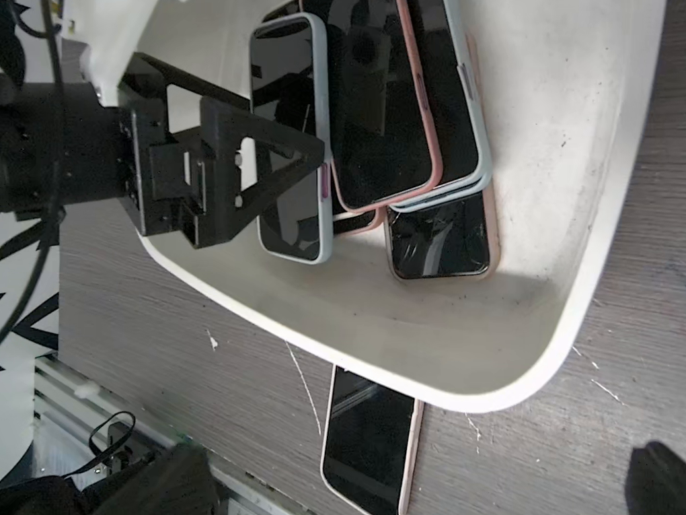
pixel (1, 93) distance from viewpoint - 22 centimetres
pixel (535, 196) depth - 25 centimetres
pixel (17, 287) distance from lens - 70 centimetres
